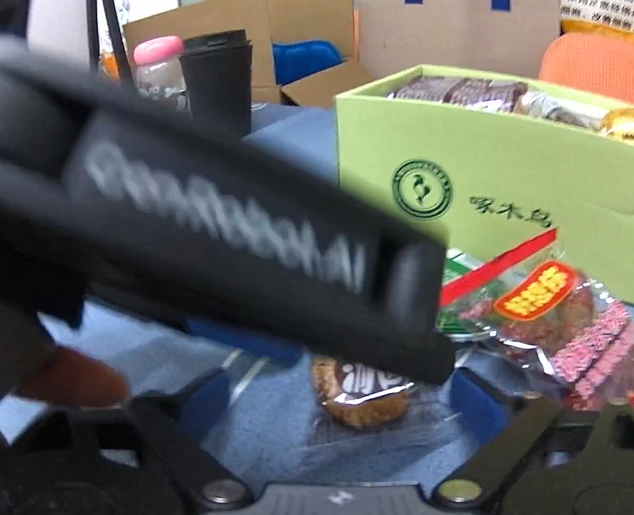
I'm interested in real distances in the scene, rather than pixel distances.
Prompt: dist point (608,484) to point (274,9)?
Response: 97.7 centimeters

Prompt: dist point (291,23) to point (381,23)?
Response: 20.3 centimeters

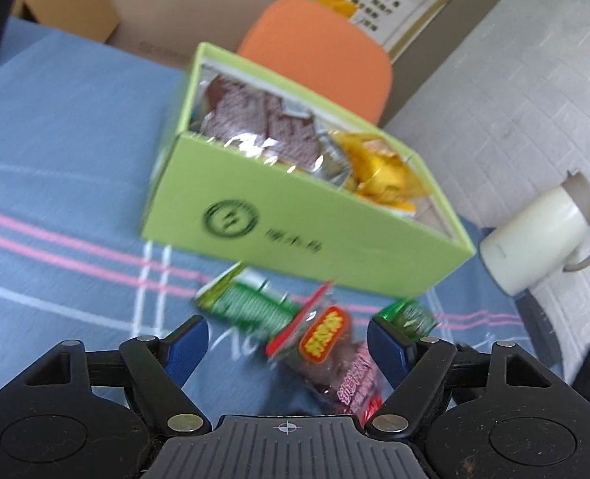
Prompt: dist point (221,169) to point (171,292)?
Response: 8.3 centimeters

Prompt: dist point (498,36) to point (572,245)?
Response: 71.0 centimeters

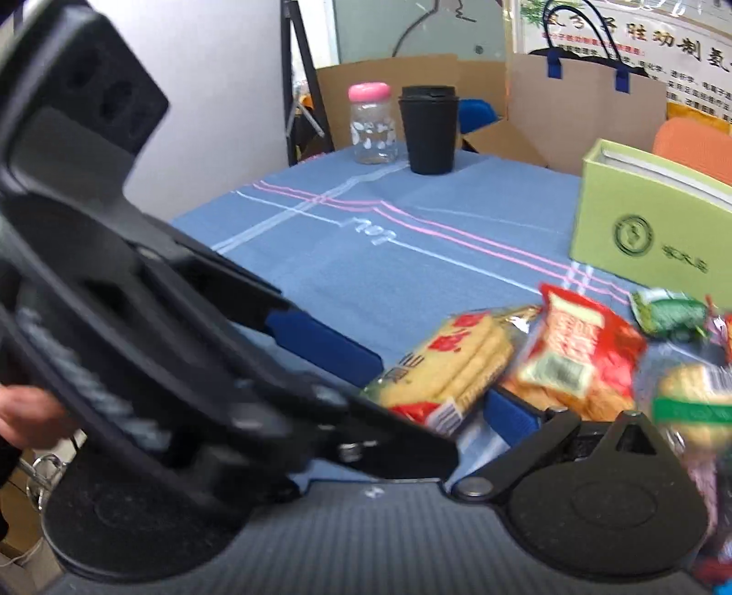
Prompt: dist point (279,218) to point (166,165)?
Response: 39.7 centimeters

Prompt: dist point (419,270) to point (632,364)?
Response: 17.1 centimeters

